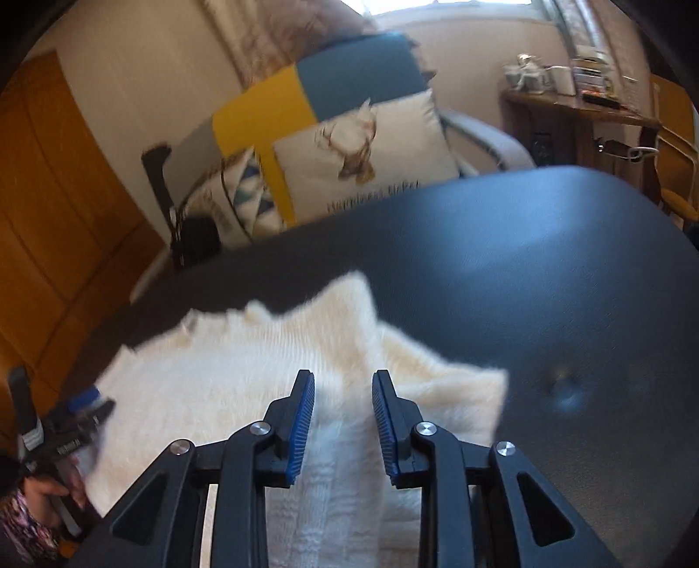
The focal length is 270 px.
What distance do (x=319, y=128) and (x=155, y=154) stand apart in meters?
0.886

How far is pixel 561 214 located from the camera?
202 millimetres

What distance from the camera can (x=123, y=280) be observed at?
1102 mm

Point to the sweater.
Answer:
(227,372)

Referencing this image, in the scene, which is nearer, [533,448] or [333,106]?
[533,448]

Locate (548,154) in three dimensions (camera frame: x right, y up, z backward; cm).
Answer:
(81.7, 60.0, -70.7)

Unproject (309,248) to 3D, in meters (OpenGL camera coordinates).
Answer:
(-0.045, 0.076, -0.350)

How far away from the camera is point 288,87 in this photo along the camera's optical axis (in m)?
0.657

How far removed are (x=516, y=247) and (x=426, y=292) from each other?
0.097 meters

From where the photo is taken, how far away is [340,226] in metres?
0.359

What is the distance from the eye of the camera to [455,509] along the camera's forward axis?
0.042 m

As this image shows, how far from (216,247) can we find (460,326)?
85.0cm

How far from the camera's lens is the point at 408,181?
648 mm

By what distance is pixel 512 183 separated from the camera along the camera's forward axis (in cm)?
27.3

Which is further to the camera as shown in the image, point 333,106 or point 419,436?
point 333,106

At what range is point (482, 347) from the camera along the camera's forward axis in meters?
0.160

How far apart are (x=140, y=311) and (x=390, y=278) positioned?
648 mm

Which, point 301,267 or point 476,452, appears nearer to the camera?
point 476,452
